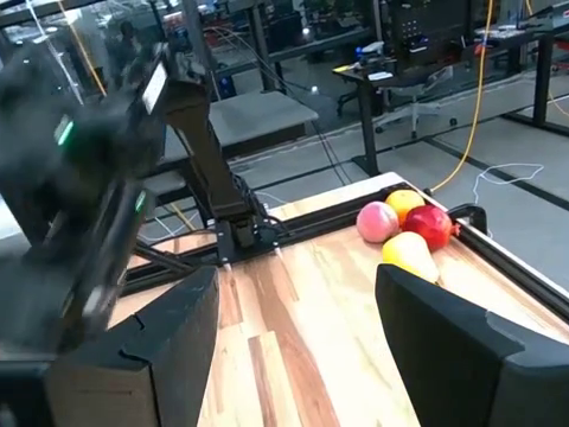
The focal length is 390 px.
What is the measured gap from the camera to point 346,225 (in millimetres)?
828

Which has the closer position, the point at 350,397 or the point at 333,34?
the point at 350,397

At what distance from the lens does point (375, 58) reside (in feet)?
8.665

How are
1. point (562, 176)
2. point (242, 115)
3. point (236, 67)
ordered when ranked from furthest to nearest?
point (236, 67)
point (562, 176)
point (242, 115)

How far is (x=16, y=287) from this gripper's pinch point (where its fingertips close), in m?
0.178

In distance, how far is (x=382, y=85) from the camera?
236.6cm

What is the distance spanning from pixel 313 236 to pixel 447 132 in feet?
9.991

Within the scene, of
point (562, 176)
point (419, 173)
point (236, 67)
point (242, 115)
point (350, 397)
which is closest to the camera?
point (350, 397)

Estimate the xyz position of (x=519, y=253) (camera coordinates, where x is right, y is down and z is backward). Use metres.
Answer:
(1.146, 0.194, -1.921)

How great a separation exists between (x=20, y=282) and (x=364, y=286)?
0.535 metres

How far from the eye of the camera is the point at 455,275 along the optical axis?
627 mm

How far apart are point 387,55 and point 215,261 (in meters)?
2.293

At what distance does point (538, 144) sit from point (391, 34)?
4.834 ft

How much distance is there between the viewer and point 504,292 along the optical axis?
576 millimetres

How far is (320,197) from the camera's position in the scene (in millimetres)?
960

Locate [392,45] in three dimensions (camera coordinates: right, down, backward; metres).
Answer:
(0.634, -0.985, -2.281)

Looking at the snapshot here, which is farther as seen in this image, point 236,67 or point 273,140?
point 236,67

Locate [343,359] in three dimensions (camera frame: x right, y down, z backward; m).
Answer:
(0.080, 0.201, -0.531)

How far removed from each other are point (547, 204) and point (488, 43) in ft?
3.355

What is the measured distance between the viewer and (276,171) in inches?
135.74

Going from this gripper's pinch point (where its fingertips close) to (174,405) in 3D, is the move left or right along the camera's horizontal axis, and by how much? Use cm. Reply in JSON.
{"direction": "left", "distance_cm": 2.5}

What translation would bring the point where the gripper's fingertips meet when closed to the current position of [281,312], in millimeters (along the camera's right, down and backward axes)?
(-11, 146, -529)

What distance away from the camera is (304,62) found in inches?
144.64

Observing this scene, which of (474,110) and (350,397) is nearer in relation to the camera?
(350,397)

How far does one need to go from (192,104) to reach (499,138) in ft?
10.373

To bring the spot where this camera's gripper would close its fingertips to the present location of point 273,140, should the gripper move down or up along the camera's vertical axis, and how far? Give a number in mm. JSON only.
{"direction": "up", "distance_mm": 229}

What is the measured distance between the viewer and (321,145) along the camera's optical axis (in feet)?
12.361
